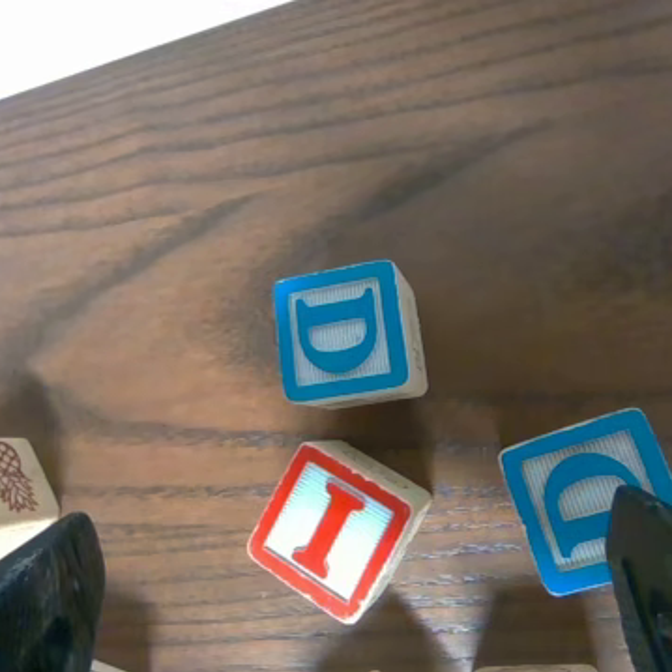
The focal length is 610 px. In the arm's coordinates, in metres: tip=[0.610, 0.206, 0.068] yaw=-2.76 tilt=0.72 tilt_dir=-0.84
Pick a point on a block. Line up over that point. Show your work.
Block: pixel (345, 513)
Where the gripper would land: (387, 536)
Error right in the picture ≈ -0.009 m
Error up in the picture ≈ 0.005 m
Picture right, in the arm's axes = (cos(yaw), sin(yaw)) = (cos(-2.76), sin(-2.76)) = (-0.928, -0.372)
Picture up, in the arm's axes = (-sin(yaw), cos(yaw)) = (0.372, -0.928)
Move = error right · picture right + error up · picture up = -0.009 · (-0.928, -0.372) + 0.005 · (0.372, -0.928) = (0.010, -0.001) m
Goal = tip + move = (0.610, 0.206) + (0.010, -0.001) = (0.620, 0.205) m
Length of the move = √(0.010² + (-0.001)²) = 0.010 m
Already lined up (within 0.02 m)? 0.010 < 0.02, so yes
